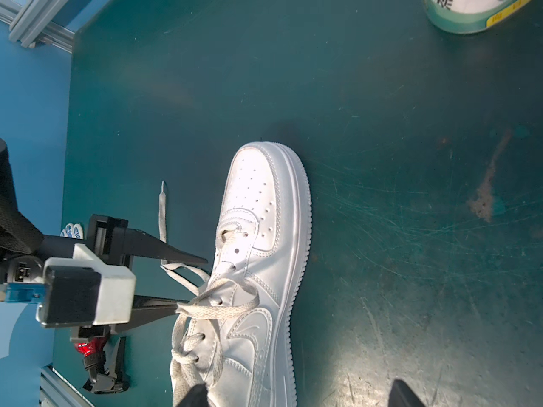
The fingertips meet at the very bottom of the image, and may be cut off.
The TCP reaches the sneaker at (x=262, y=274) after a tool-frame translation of 2.2 centimetres to the left, 4.2 centimetres down and 12.8 centimetres forward.
